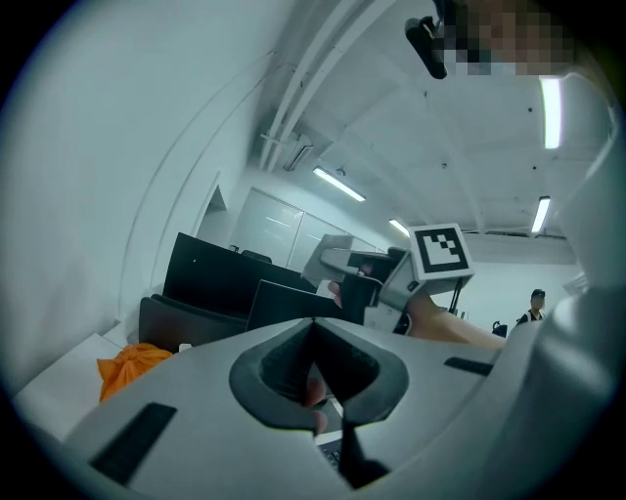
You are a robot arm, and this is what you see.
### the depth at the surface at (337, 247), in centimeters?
Somewhere near 23.8 cm.

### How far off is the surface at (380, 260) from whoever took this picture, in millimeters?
Depth: 169 mm.

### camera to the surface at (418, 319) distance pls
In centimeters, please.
Around 13.4 cm.

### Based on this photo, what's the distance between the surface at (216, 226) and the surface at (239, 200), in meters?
About 0.610 m, straight-line.

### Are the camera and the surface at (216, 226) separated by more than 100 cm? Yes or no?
Yes.

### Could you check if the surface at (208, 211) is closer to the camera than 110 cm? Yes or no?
No.

